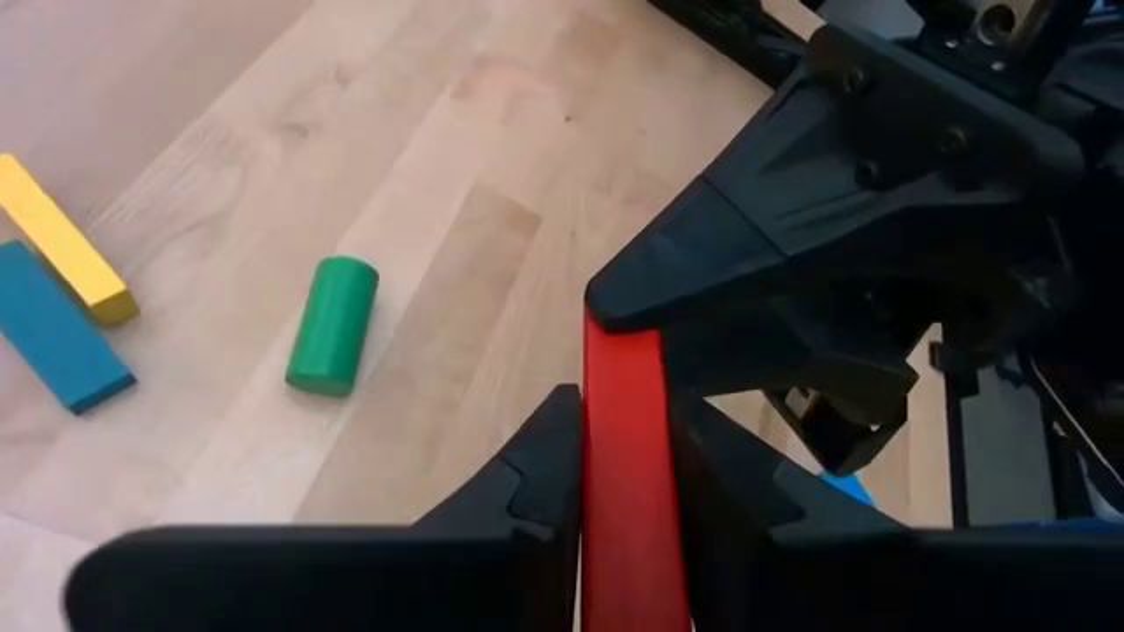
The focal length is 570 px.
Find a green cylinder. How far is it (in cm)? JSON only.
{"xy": [332, 323], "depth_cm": 26.0}
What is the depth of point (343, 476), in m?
0.26
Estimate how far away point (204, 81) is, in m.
0.30
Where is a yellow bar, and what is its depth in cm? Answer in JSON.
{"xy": [64, 236], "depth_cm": 23.0}
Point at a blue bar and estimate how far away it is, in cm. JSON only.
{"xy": [60, 327], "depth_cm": 22.3}
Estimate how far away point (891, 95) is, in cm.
10.9
